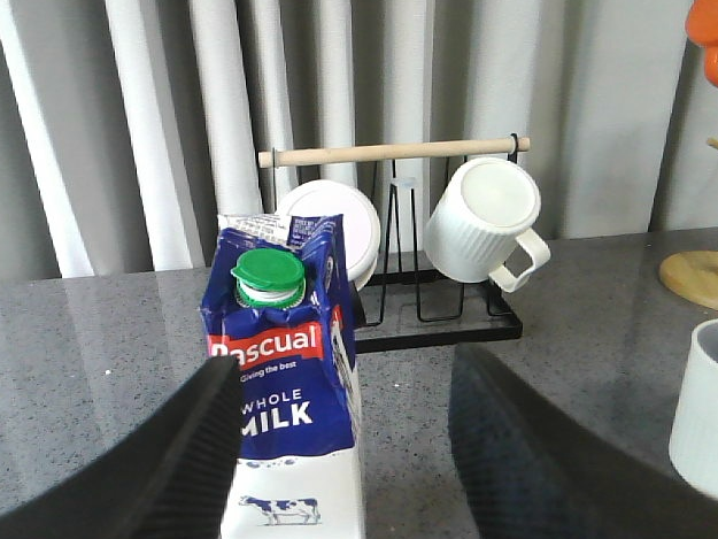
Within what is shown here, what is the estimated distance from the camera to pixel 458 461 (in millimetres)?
113

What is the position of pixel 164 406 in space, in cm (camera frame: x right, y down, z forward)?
(-3.0, 2.1, 9.0)

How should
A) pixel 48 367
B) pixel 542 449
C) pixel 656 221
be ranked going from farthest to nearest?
pixel 656 221, pixel 48 367, pixel 542 449

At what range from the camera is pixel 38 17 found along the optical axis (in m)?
0.548

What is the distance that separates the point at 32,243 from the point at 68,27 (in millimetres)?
261

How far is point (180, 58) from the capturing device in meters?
0.600

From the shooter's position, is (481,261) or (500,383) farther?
(481,261)

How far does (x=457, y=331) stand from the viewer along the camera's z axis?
1.709 ft

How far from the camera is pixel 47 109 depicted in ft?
1.901

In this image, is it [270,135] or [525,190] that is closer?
[525,190]

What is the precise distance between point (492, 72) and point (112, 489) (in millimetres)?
621

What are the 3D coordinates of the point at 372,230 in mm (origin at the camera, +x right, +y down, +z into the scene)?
(10, -30, 428)

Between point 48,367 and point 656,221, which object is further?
point 656,221

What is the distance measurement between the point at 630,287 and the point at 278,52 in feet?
1.450

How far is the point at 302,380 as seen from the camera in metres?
0.256

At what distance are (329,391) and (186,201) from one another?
454mm

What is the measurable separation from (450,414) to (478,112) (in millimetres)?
577

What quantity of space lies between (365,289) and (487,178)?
20.8 centimetres

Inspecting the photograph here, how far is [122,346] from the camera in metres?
0.540

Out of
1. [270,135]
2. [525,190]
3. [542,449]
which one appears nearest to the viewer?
[542,449]

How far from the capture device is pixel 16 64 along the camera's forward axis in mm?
557

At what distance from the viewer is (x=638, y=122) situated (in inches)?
25.72

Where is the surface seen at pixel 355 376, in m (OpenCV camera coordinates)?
(-0.002, 0.056, 0.301)
